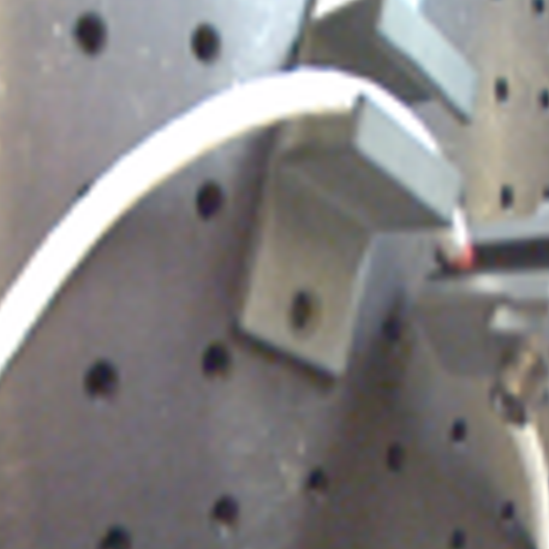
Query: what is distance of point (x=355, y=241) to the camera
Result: roughly 0.140 meters
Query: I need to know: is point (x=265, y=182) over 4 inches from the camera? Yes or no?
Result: yes
